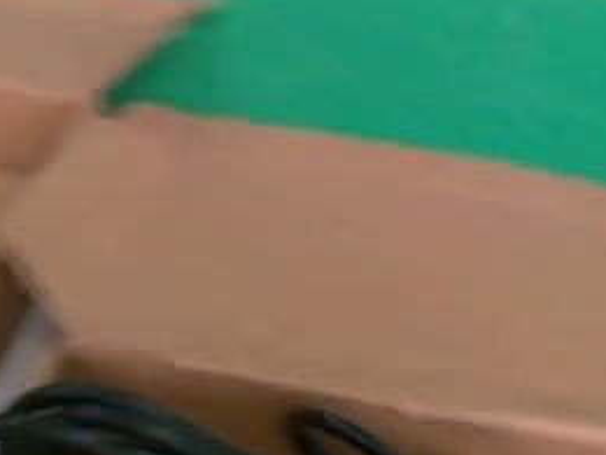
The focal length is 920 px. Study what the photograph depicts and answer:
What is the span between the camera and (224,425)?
337 mm

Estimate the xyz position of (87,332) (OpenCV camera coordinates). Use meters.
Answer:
(-0.079, 0.038, 0.334)

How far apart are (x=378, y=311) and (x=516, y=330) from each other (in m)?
0.054

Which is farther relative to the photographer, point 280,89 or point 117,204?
point 280,89

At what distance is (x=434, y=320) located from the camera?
37.0cm

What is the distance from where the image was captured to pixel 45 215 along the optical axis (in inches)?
14.52

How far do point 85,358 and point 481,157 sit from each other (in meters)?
0.268

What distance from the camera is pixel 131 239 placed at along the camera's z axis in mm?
391

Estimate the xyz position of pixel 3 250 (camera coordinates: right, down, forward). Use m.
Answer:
(-0.119, 0.009, 0.361)

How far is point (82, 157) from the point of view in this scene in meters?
0.413

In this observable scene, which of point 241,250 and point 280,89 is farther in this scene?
point 280,89

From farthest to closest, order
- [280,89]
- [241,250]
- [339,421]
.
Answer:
1. [280,89]
2. [241,250]
3. [339,421]

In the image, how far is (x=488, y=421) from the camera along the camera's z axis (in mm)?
322

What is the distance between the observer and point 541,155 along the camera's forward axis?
53.0 cm

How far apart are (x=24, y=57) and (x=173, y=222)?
0.579 ft

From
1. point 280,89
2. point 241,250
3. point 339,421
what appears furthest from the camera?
point 280,89

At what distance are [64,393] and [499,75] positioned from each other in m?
0.421

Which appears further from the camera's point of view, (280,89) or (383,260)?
(280,89)

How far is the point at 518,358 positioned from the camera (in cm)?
35.4

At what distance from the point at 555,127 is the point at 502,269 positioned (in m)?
0.181

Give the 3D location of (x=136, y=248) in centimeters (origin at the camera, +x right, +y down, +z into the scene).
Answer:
(-7.1, 0.8, 38.7)

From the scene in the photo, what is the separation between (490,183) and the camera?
1.590 feet
